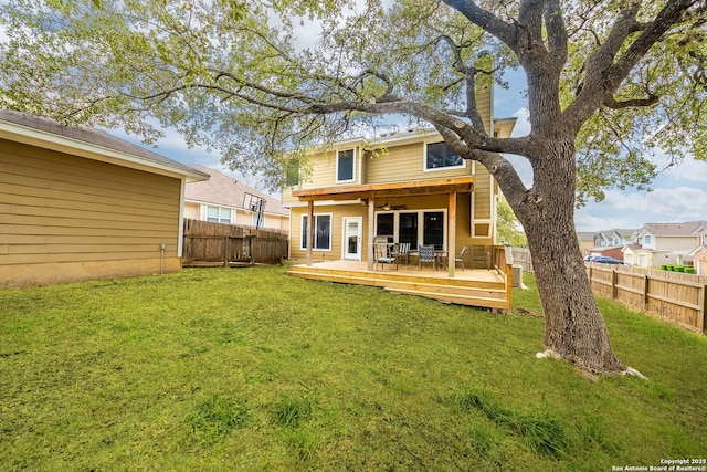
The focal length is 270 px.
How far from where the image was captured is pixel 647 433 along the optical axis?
7.52ft

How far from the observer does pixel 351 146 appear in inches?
453

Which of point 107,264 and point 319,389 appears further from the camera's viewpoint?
point 107,264

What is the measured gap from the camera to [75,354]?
2934 mm

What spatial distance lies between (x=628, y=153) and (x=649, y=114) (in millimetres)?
880

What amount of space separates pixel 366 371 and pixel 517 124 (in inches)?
391

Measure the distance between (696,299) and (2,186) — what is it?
13.6 meters

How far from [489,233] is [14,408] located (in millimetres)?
10134

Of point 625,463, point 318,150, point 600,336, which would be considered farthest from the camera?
point 318,150

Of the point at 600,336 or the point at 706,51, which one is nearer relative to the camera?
the point at 600,336

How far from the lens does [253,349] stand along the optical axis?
3361mm

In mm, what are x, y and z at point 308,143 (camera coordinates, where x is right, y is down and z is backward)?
(-1386, -2874, -8398)

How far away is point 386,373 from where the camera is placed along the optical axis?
2996 mm

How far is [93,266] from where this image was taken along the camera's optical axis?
625 cm

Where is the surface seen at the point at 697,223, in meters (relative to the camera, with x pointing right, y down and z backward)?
(43.78, -1.55, -34.50)

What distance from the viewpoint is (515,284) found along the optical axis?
920 cm

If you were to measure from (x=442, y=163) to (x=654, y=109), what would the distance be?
5.23m

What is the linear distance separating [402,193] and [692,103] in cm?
616

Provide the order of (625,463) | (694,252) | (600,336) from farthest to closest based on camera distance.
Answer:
1. (694,252)
2. (600,336)
3. (625,463)

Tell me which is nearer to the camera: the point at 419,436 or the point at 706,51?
the point at 419,436

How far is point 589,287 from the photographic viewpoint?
363 centimetres

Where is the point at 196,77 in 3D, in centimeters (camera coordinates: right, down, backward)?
(-293, -294, -505)

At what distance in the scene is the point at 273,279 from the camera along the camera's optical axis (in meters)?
7.92
